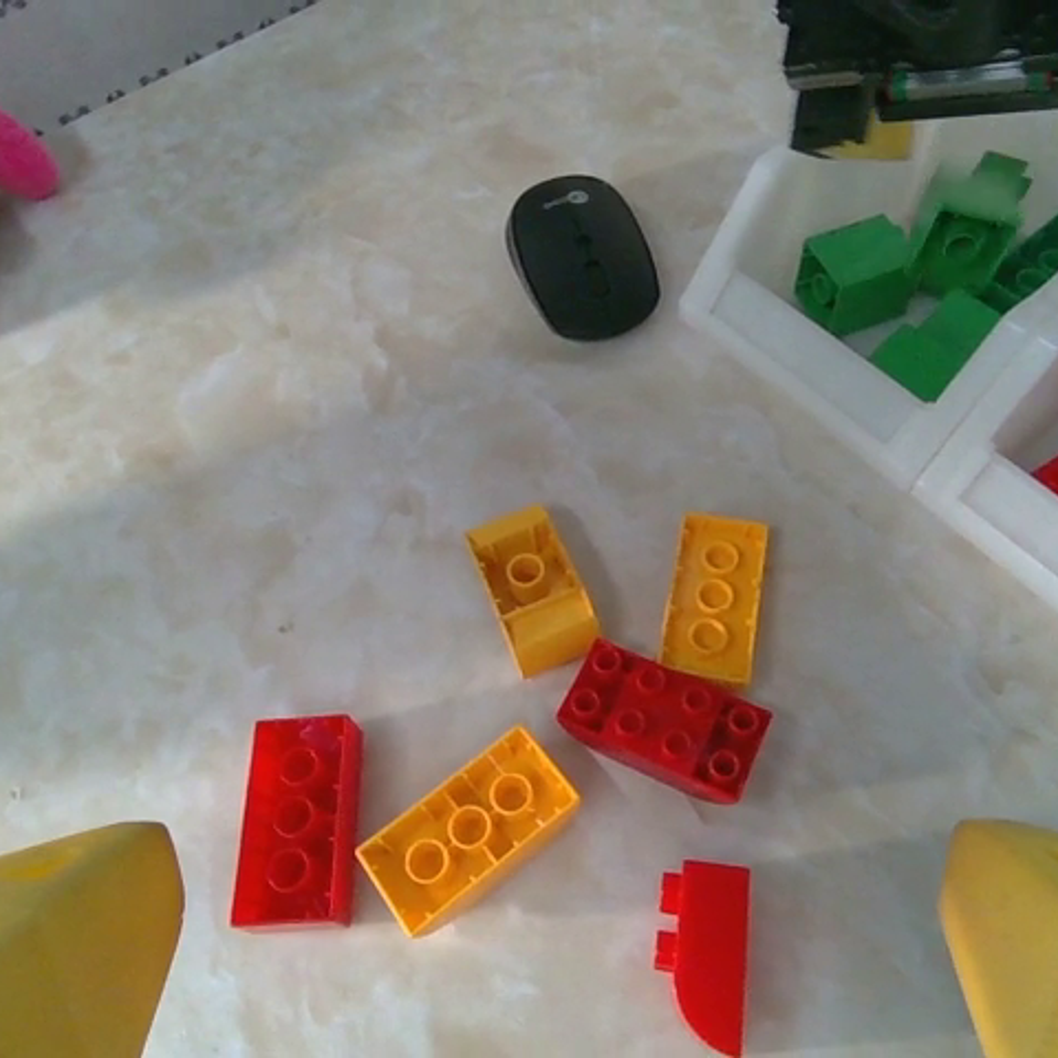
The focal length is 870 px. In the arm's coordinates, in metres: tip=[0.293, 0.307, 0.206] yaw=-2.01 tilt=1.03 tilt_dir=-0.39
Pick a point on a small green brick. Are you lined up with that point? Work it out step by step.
Small green brick: at (854, 285)
Spot straight below the gripper: (618, 1012)
Error right in the image ≈ 0.110 m
Error up in the image ≈ 0.256 m
Image right, in the arm's axes = (cos(yaw), sin(yaw)) = (cos(-2.01), sin(-2.01)) = (-0.425, -0.905)
Image up, in the arm's axes = (-sin(yaw), cos(yaw)) = (0.905, -0.425)
Move = error right · image right + error up · image up = 0.110 · (-0.425, -0.905) + 0.256 · (0.905, -0.425) = (0.185, -0.208) m
New position = tip + move = (0.293, 0.307) + (0.185, -0.208) = (0.478, 0.099) m
Distance to move = √(0.185² + (-0.208)²) = 0.278 m
Lined up (within 0.02 m)? 0.278 ≥ 0.02, so no
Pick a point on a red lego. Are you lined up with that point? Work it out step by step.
Red lego: at (305, 770)
Spot straight below the gripper: (618, 1012)
Error right in the image ≈ -0.098 m
Error up in the image ≈ 0.069 m
Image right, in the arm's axes = (cos(yaw), sin(yaw)) = (cos(-2.01), sin(-2.01)) = (-0.425, -0.905)
Image up, in the arm's axes = (-sin(yaw), cos(yaw)) = (0.905, -0.425)
Move = error right · image right + error up · image up = -0.098 · (-0.425, -0.905) + 0.069 · (0.905, -0.425) = (0.104, 0.059) m
New position = tip + move = (0.293, 0.307) + (0.104, 0.059) = (0.397, 0.366) m
Distance to move = √(0.104² + 0.059²) = 0.120 m
Lined up (within 0.02 m)? 0.120 ≥ 0.02, so no
